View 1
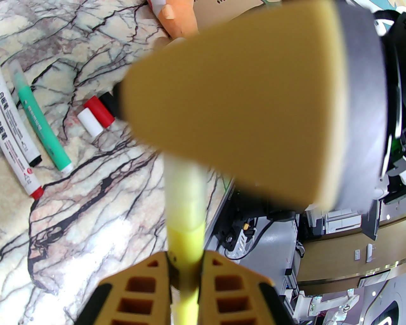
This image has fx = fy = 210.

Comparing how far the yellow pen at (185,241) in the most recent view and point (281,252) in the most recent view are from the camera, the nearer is the yellow pen at (185,241) in the most recent view.
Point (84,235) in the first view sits 182 millimeters from the camera.
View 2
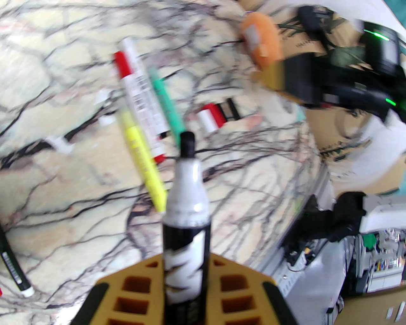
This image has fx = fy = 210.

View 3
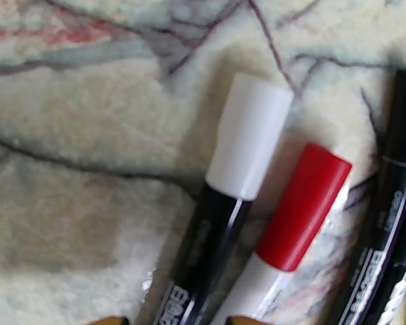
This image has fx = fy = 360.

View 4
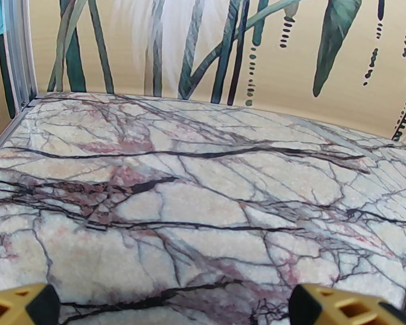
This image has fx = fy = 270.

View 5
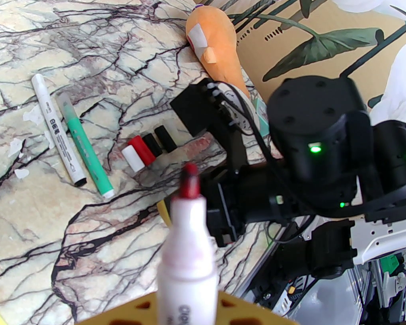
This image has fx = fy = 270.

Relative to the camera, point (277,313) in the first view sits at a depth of 42 millimeters.
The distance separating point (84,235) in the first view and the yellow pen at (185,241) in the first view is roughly 155 millimeters.
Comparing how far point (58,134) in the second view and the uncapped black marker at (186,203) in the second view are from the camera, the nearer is the uncapped black marker at (186,203) in the second view.
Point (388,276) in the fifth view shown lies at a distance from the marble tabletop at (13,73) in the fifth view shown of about 1465 millimeters.
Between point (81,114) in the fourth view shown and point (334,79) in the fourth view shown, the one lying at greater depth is point (334,79) in the fourth view shown.
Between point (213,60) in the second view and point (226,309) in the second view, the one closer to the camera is point (226,309) in the second view.
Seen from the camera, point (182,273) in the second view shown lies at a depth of 54 millimeters.
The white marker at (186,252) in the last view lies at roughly 55 millimeters from the camera.
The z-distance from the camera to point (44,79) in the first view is 178 millimeters.
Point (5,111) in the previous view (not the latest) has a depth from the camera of 361 millimeters.
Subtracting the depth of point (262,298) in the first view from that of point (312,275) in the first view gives 2191 millimeters.
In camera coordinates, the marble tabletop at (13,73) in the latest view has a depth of 240 millimeters.
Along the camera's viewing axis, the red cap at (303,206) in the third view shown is 102 millimeters out.
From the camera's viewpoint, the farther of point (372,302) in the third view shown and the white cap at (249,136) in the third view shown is point (372,302) in the third view shown.
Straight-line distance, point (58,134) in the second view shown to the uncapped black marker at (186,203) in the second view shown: 179 millimeters.
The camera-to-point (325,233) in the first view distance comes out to 2612 millimeters.
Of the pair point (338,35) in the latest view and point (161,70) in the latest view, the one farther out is point (338,35) in the latest view.
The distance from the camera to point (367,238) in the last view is 315 millimeters.
